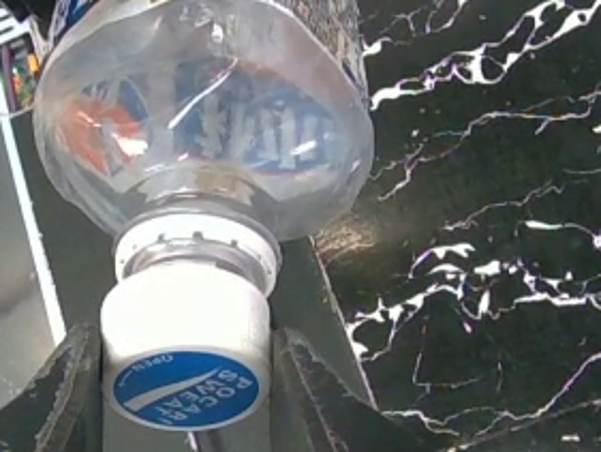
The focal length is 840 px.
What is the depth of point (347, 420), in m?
0.097
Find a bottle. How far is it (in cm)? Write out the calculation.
Location: (204, 125)
Opposite edges: (44, 66), (371, 134)
Size in pixels = sqrt((371 - 44)^2 + (134 - 66)^2) = 334 px
True size ≈ 6.9 cm
Depth = focal length * true size / size in pixels = 840 * 6.9 / 334 = 17.4 cm
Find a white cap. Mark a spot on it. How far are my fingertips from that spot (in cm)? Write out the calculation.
Where the fingertips would meet: at (190, 341), depth ≈ 14.9 cm
White cap: at (185, 320), depth ≈ 13.1 cm
Ahead = object depth - fingertip depth = 13.1 - 14.9 = -1.8 cm
Right of the fingertips ≈ -0.1 cm
Down from the fingertips ≈ -0.6 cm
Total distance = sqrt(ahead^2 + right^2 + down^2) = sqrt((-1.8)^2 + (-0.1)^2 + (-0.6)^2) = 1.9 cm
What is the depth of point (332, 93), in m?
0.169
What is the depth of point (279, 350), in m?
0.128
